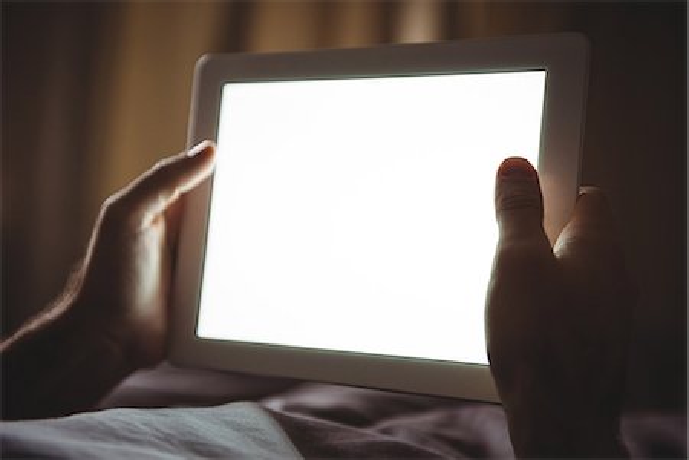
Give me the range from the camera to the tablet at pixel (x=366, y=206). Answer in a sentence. Its depth is about 64.2 cm.
